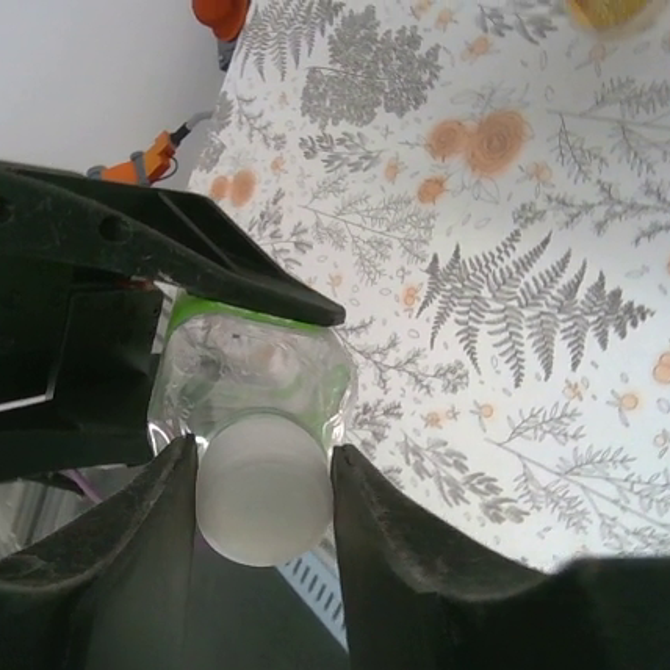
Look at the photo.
Query: what depth is the white cap at
I need it in metres. Digits only.
Result: 0.135
